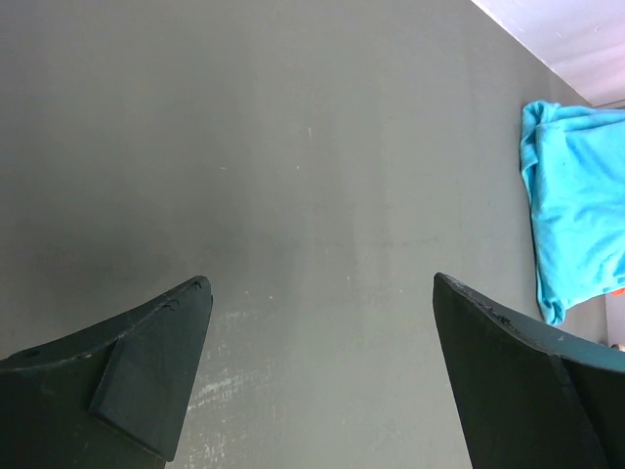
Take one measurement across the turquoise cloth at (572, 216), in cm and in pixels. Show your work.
Physical size ~ 24.7 cm
Opposite edges: (572, 106), (572, 305)
Size in pixels = 305 - 106 = 199 px
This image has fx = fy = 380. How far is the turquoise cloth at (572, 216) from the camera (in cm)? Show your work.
Depth = focal length * physical size / size in pixels = 380 * 24.7 / 199 = 47.2 cm
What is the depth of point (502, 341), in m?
0.090
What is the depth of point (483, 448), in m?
0.102
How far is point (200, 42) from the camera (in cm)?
17.8
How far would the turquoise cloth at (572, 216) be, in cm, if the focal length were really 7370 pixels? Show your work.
Depth = focal length * physical size / size in pixels = 7370 * 24.7 / 199 = 914.8 cm
